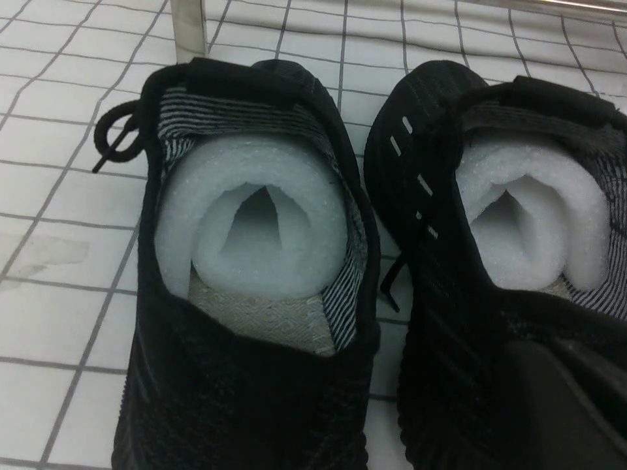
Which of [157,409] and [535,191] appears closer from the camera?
[157,409]

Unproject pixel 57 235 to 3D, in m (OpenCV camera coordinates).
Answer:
(-0.125, 0.000, 0.290)

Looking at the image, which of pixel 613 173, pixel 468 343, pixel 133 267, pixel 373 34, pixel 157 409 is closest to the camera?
pixel 157 409

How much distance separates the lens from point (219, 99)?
19.1cm

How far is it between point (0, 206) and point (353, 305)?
197mm

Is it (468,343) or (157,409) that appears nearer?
(157,409)

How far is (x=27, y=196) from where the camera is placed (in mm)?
307

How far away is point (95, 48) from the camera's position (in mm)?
421

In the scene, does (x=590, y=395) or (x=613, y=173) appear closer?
(x=590, y=395)

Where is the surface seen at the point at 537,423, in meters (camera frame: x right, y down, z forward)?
(0.034, 0.029, 0.091)

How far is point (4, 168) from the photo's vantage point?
32.0 centimetres

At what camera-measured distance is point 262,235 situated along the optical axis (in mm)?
240

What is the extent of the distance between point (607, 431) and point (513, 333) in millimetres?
84

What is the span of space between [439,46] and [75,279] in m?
0.35

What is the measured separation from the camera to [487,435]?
184mm

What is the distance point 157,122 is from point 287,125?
0.04 m

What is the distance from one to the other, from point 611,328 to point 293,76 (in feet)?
0.72

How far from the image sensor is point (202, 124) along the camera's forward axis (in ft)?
0.67

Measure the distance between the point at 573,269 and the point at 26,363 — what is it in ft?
0.75

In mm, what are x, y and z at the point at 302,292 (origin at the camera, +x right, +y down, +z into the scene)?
(-5, 23, 236)

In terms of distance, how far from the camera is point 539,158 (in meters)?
0.23

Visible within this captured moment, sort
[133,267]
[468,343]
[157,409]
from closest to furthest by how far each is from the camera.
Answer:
1. [157,409]
2. [468,343]
3. [133,267]

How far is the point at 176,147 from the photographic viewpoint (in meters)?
0.21
